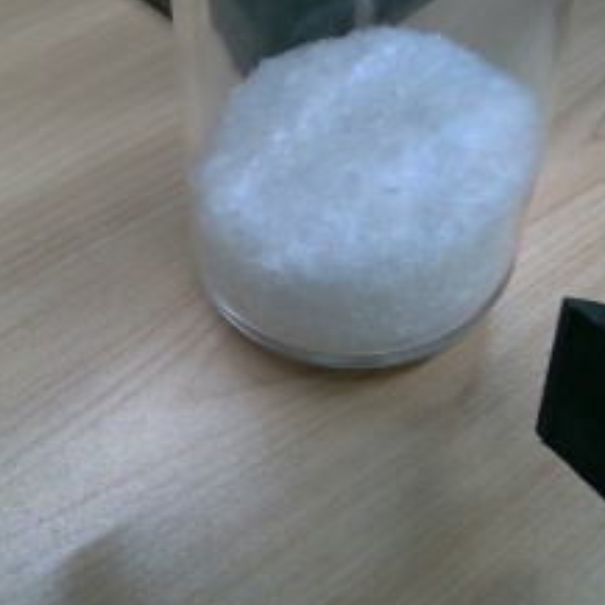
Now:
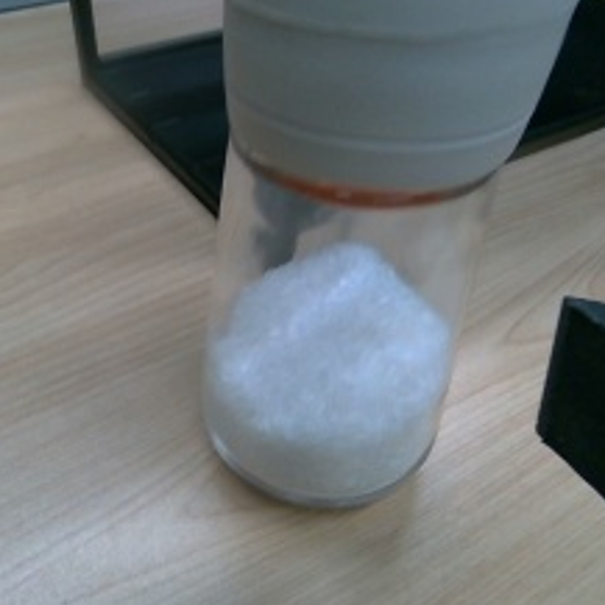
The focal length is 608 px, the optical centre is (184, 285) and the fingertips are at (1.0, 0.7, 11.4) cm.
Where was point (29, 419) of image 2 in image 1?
out of view
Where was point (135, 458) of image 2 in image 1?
[119, 336]
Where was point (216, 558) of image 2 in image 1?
[230, 448]
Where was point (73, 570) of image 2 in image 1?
[48, 480]
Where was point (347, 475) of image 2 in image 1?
[397, 319]
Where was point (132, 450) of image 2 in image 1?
[115, 327]
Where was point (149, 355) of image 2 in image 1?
[130, 211]
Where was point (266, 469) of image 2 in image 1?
[284, 326]
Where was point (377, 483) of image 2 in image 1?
[441, 327]
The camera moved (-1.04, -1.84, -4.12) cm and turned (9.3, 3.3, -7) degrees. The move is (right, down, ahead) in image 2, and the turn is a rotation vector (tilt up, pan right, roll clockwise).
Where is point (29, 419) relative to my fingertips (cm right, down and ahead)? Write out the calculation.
Match in image 1: out of view, so can't triangulate
Depth ≈ 17.9 cm
Right of the camera = (x - centre x) × depth / focal length = (29 - 184) × 17.9 / 608 = -4.6 cm
Down from the camera = (y - centre y) × depth / focal length = (419 - 285) × 17.9 / 608 = 3.9 cm
From the fingertips = (right, down, depth) - fingertips = (-4.6, 3.9, 17.9) - (1.0, 0.7, 11.4) = (-5.6, 3.2, 6.5) cm
If I closed now, would that point be between the fingertips? no
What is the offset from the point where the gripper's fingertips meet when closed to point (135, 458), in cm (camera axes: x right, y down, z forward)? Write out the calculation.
Match in image 1: (119, 336)
Lens distortion: small
With the camera's turn undone = (119, 336) rotated by (-9.3, -3.3, 7) degrees = (69, 427)
Shift in x = 69 - 135 = -66 px
Pixels from centre = 69 - 184 = -115 px
Depth = (focal length × move right - pixels from centre × move ahead) / shift = (608 × (-1.04) - (-115) × (-4.12)) / (-66) = (-632.32 - 473.8) / (-66) = -1106.12 / (-66) = 16.8 cm
Right of the camera = (x - centre x) × depth / focal length = (135 - 184) × 16.8 / 608 = -1.4 cm
Down from the camera = (y - centre y) × depth / focal length = (458 - 285) × 16.8 / 608 = 4.8 cm
From the fingertips = (right, down, depth) - fingertips = (-1.4, 4.8, 16.8) - (1.0, 0.7, 11.4) = (-2.4, 4.1, 5.4) cm
If I closed now, would that point be between the fingertips? no
